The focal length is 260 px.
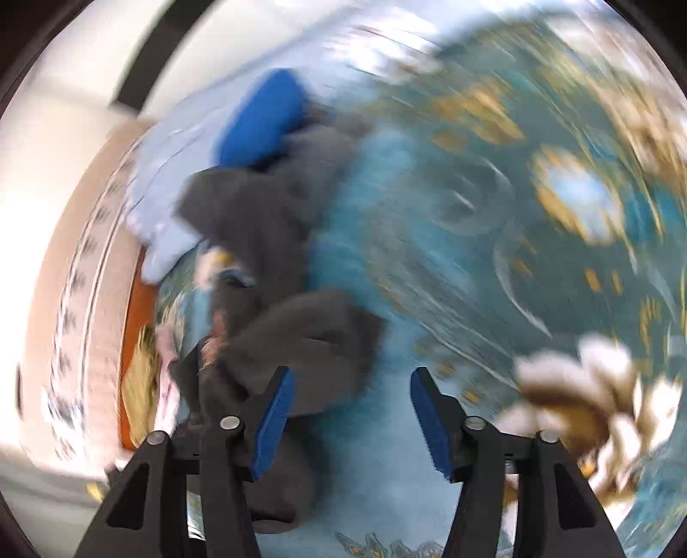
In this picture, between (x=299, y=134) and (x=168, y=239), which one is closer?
(x=299, y=134)

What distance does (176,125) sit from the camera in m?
0.625

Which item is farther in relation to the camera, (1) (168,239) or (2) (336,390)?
(1) (168,239)

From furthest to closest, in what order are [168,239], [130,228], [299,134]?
[130,228], [168,239], [299,134]

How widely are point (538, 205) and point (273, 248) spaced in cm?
28.0

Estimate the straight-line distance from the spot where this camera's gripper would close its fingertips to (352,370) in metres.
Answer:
0.076

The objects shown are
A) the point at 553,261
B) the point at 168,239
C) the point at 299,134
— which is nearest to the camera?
the point at 553,261

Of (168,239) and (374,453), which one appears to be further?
(168,239)

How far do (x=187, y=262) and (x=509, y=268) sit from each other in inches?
30.50

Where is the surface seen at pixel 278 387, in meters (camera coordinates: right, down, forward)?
(-0.026, 0.033, 0.093)

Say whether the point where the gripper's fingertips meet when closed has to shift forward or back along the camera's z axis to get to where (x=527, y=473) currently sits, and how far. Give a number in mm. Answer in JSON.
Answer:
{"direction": "back", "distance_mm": 77}

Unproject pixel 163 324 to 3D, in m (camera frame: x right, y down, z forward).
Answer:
(-0.608, 0.079, 0.721)

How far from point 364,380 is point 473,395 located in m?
0.093

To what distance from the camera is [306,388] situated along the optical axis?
19.8cm

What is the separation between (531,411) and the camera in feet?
0.414

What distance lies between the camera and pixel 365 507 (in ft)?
0.592

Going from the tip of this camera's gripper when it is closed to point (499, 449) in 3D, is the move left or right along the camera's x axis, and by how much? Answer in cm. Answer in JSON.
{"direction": "right", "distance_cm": 4.2}

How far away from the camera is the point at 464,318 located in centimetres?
17.5

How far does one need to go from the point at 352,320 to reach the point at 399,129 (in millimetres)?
228

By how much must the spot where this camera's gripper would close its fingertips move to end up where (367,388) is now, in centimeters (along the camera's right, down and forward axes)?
(1.6, 3.8, 8.4)

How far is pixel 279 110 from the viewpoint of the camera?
0.317m

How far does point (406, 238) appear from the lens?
223 millimetres

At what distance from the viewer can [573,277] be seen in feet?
0.413

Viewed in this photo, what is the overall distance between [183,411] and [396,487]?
526 mm

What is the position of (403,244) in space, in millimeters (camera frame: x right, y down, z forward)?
(50, -49, 224)

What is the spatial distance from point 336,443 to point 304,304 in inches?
5.16

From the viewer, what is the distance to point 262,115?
1.099 ft
